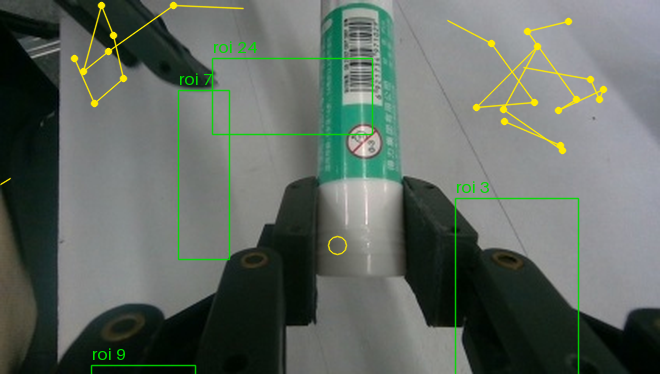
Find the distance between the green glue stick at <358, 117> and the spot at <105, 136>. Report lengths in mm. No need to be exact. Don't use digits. One hundred fifty-seven millimetres
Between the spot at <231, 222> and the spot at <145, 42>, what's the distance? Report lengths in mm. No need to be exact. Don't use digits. Ninety millimetres
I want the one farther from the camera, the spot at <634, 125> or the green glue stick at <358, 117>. The spot at <634, 125>
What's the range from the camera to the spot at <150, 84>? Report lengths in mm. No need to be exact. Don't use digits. One hundred eighty-five millimetres
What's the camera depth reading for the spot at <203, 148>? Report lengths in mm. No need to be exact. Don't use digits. One hundred seventy millimetres
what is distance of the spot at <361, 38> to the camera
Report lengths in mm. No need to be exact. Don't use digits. Eighty-seven millimetres
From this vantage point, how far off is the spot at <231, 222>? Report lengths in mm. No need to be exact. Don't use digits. One hundred fifty-five millimetres
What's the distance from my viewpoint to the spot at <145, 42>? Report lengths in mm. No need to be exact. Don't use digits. Eighty-one millimetres
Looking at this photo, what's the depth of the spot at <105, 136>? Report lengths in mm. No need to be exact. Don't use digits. One hundred seventy-six millimetres
